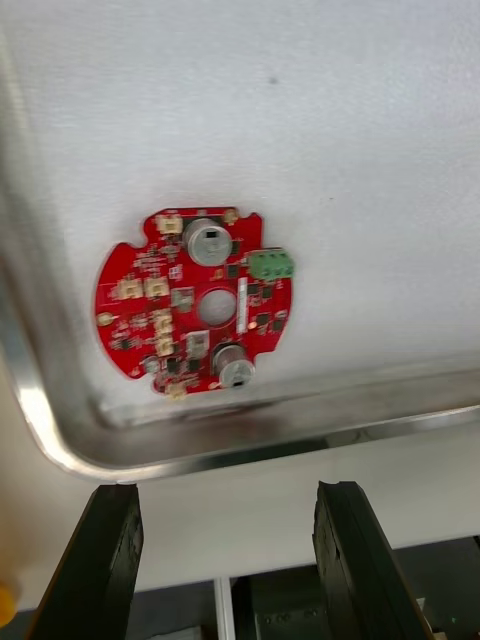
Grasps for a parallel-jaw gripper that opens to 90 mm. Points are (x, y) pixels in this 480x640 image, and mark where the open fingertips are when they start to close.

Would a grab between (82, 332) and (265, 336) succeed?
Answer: Yes

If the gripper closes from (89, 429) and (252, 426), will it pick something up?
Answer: No

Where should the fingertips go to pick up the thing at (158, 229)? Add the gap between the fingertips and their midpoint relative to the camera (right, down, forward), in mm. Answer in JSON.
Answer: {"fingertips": [[89, 353], [275, 351]], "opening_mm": 90, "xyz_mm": [-22, 20, 191]}

